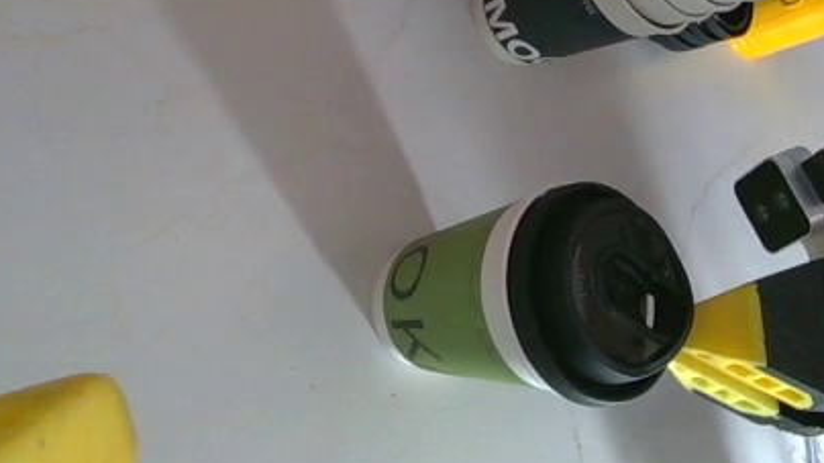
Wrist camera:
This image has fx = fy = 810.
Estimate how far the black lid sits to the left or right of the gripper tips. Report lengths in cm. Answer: right 3.4
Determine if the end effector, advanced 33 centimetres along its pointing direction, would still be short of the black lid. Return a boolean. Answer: False
